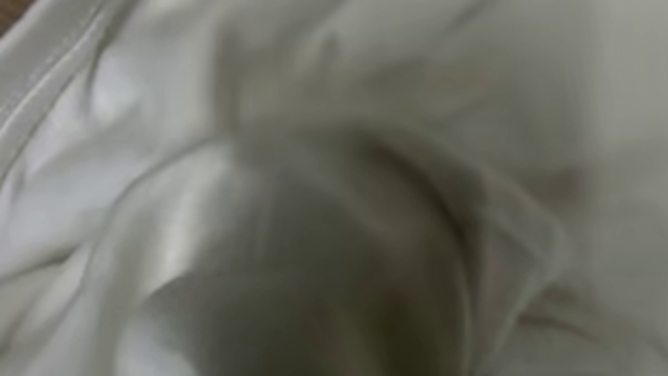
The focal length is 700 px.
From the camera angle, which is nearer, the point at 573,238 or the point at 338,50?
the point at 338,50

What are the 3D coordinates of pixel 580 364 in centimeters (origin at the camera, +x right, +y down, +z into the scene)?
(6.3, 4.5, 17.9)

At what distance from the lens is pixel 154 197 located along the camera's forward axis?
0.456 feet

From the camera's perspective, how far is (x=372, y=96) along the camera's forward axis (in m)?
0.142

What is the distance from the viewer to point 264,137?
140 mm

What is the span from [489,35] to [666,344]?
0.332 feet

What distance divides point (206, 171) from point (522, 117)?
66 mm

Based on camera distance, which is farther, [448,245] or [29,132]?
[448,245]

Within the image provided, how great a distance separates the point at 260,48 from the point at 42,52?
0.122 ft

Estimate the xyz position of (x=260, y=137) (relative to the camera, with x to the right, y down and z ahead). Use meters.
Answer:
(-0.014, -0.010, 0.140)

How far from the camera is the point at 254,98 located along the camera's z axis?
5.41 inches

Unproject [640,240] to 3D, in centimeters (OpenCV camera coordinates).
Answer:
(7.6, 1.3, 16.7)

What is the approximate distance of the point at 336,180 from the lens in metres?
0.145

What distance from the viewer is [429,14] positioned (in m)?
0.136

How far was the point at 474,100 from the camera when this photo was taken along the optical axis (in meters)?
0.145

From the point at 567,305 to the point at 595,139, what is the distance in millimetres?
43

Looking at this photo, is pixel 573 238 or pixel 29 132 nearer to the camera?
pixel 29 132

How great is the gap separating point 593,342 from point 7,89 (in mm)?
143

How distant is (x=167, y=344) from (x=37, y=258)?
0.100 ft

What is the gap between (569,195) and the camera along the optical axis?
0.520ft

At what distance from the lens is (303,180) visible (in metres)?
0.143
